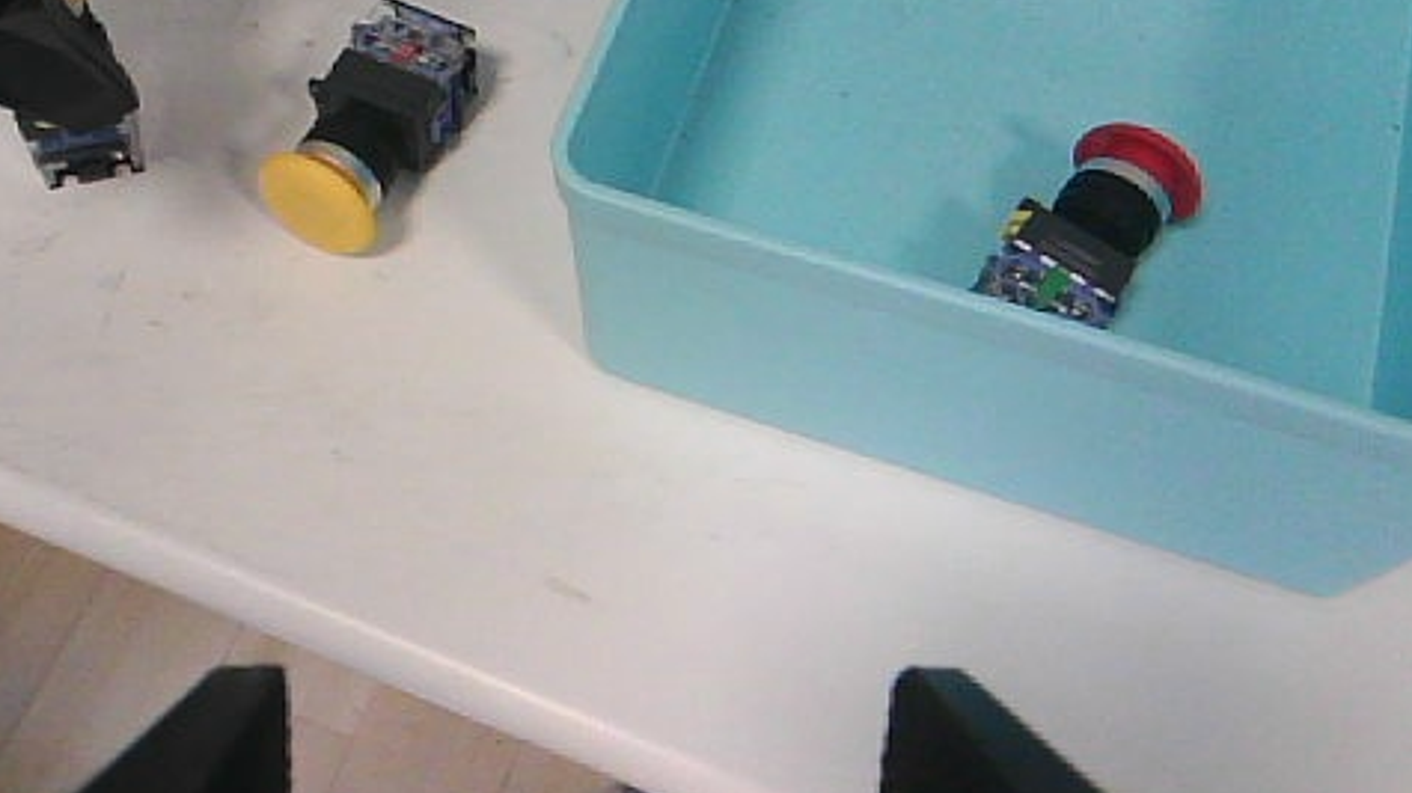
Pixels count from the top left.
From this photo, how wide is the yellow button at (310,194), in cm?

3.6 cm

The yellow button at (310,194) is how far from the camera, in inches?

16.7 in

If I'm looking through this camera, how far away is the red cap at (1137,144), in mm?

422 mm

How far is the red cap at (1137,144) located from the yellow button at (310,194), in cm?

23.8 cm

